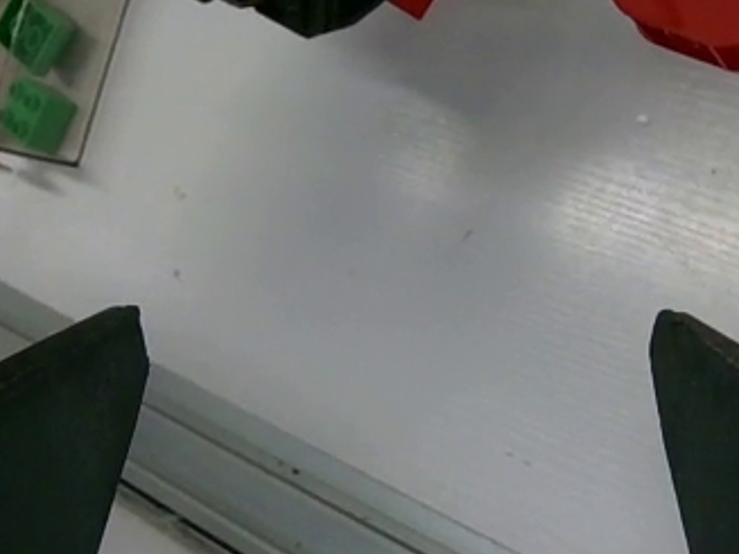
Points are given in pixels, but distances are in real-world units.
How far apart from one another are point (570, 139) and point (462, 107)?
0.051 m

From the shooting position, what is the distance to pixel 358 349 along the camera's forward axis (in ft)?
1.263

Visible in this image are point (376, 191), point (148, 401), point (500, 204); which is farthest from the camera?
point (148, 401)

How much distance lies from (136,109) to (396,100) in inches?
6.40

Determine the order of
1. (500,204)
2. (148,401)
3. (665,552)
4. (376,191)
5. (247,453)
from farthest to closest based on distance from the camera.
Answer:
(148,401) → (247,453) → (376,191) → (500,204) → (665,552)

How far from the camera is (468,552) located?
354 mm

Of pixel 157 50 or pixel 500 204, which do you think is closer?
pixel 500 204

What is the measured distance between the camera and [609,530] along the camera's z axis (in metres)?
0.320

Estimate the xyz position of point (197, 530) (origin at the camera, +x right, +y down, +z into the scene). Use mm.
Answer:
(-81, 120, 436)

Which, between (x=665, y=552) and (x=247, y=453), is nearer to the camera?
(x=665, y=552)

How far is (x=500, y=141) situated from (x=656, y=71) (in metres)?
0.067

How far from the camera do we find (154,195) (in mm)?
461

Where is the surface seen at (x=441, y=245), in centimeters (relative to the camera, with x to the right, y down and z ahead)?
(3.0, -1.3, 36.7)

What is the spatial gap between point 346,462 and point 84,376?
26.5 centimetres

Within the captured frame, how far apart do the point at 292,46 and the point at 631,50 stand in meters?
0.166

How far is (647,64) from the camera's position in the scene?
12.78 inches

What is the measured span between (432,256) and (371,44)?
0.103 metres

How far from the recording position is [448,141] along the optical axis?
1.210 ft

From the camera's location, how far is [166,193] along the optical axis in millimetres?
456

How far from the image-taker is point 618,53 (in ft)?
1.086

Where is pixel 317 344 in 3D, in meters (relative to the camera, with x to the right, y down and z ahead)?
(-0.022, 0.029, 0.397)

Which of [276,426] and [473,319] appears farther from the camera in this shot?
[276,426]

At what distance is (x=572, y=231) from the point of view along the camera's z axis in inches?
13.22
